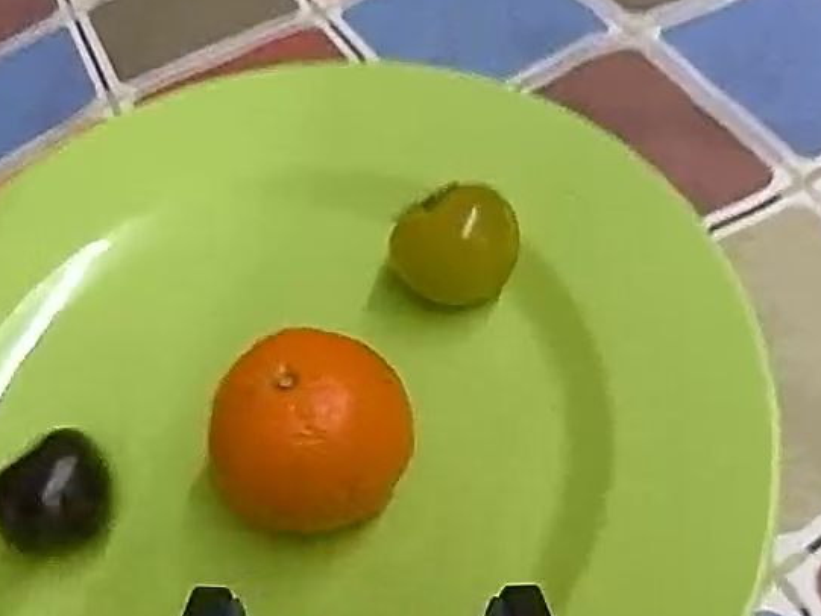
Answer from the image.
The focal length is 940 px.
<question>Determine the physical width of the green fruit. Spell it out.</question>
<answer>Three centimetres.</answer>
